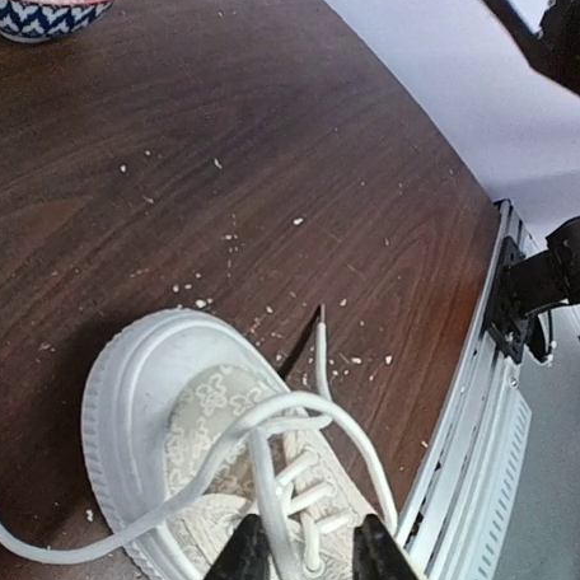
Prompt: How far left/right must the TCP travel to sit in line with the patterned bowl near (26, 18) in centimetres?
Response: 15.5 centimetres to the left

Prompt: Approach-axis distance from fingertips to the patterned bowl, please. Answer in centimetres.
Response: Roughly 14.6 centimetres

